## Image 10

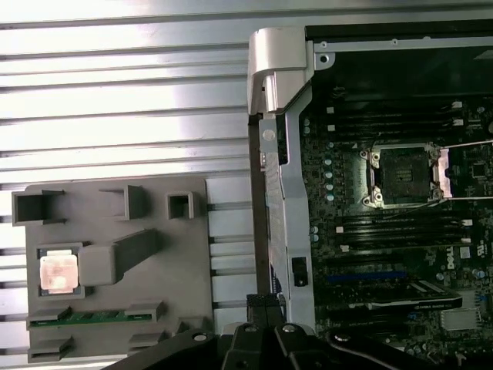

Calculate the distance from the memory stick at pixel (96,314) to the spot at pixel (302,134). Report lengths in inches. 12.5 inches.
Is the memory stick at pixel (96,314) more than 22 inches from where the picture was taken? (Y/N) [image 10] N.
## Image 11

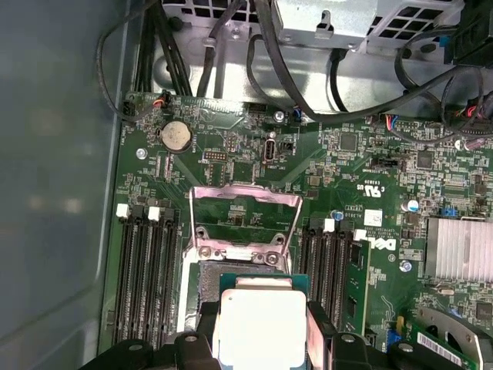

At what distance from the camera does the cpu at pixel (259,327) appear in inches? 5.8 inches.
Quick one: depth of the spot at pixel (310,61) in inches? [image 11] 9.3 inches.
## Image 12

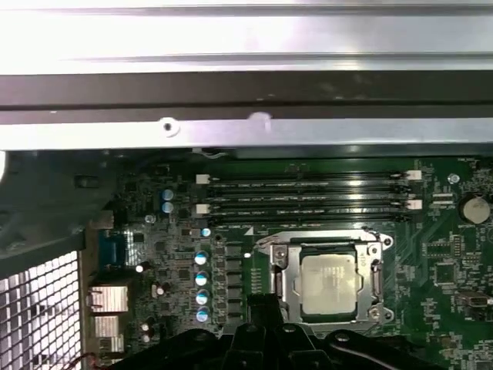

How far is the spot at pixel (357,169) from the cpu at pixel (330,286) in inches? 3.4 inches.
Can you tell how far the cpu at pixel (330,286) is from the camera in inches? 8.6 inches.
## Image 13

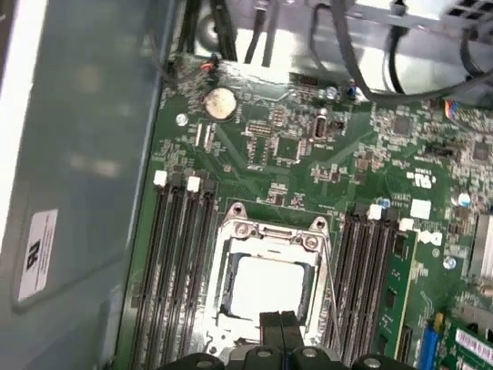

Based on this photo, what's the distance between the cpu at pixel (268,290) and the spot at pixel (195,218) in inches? 2.6 inches.
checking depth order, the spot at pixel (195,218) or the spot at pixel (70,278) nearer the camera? The spot at pixel (70,278).
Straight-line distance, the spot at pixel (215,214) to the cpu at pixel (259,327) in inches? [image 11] 3.4 inches.
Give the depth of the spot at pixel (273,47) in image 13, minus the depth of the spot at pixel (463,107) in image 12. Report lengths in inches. 7.0 inches.
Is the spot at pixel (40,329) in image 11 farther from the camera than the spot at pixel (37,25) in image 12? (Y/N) N.
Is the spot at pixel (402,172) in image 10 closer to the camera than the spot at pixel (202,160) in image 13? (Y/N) N.
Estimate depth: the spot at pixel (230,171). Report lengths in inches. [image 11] 8.5 inches.
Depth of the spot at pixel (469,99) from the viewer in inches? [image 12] 3.0 inches.
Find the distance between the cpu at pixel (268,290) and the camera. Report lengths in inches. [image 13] 9.1 inches.
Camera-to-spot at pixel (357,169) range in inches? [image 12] 8.9 inches.
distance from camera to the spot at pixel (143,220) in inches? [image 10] 14.5 inches.
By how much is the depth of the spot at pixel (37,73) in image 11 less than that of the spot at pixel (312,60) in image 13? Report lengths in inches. 5.1 inches.
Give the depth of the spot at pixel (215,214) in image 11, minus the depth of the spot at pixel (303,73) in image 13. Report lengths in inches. -1.5 inches.
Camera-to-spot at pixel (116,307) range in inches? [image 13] 9.3 inches.
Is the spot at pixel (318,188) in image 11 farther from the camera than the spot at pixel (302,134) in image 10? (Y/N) N.
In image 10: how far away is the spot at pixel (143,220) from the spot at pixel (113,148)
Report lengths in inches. 3.8 inches.
